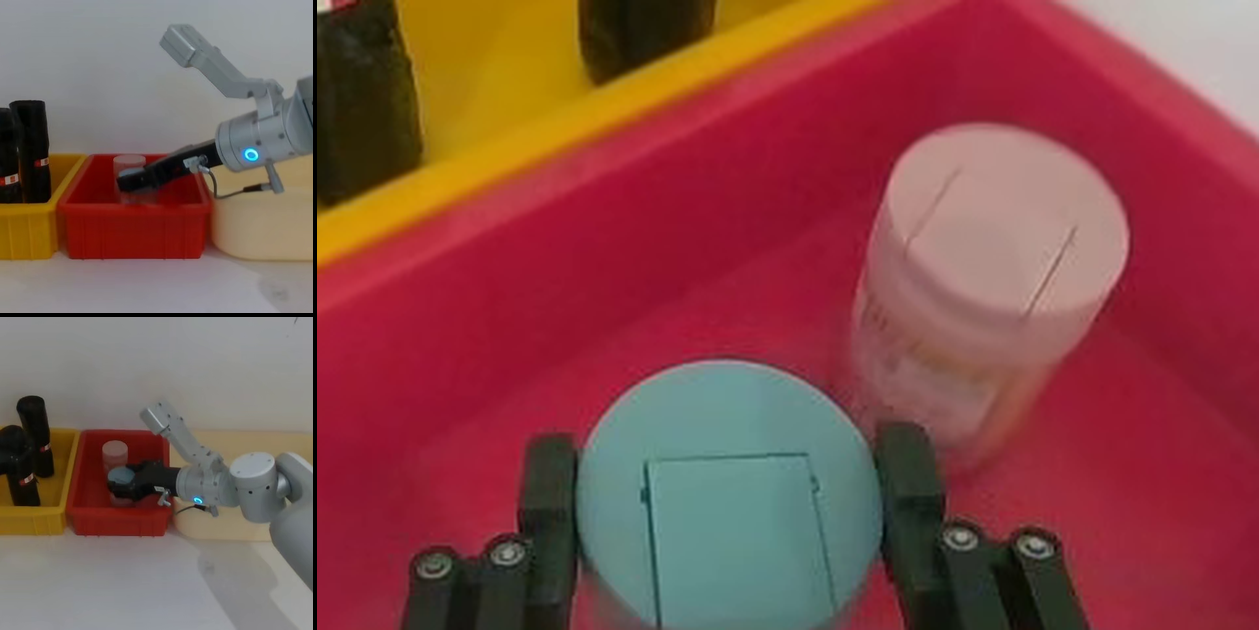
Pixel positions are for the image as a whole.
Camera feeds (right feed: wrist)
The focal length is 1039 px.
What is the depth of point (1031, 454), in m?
0.260
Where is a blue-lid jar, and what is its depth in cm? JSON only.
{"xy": [722, 488], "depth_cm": 15.5}
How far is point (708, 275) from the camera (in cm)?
28.3
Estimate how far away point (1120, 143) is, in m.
0.260
